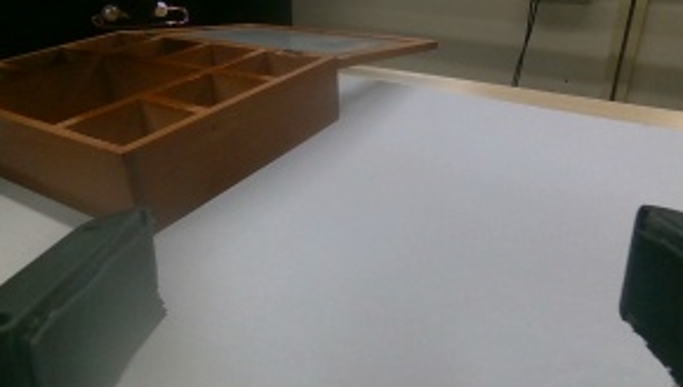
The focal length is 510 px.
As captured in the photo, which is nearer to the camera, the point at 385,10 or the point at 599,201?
the point at 599,201

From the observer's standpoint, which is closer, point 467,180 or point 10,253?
point 10,253

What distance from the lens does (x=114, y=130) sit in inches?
12.31

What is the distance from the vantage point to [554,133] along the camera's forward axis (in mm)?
366

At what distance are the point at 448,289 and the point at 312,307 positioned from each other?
61mm

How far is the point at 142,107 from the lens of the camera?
1.055ft

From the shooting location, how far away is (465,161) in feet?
1.091

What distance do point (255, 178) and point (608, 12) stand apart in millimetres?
1279

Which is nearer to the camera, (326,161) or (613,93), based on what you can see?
(326,161)

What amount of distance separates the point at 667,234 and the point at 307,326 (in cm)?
15.4

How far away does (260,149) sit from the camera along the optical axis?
332mm

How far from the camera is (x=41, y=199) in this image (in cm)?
31.3

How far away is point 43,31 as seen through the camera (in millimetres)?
917

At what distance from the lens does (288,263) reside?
24.8cm

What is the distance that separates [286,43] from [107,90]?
0.184m

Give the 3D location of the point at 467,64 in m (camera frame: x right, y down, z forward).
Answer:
(0.382, -0.388, 1.546)

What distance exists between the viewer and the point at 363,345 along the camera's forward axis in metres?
0.200

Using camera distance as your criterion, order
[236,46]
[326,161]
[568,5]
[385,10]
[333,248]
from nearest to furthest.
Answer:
1. [333,248]
2. [326,161]
3. [236,46]
4. [568,5]
5. [385,10]

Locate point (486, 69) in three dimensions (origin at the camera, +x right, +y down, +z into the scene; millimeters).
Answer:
(431, -368, 1521)

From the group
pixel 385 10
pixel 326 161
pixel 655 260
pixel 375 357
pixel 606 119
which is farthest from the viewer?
pixel 385 10

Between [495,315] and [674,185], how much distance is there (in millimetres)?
164

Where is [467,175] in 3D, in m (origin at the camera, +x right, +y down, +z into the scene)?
(0.078, -0.011, 0.315)

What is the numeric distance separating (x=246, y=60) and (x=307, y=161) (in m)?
0.110
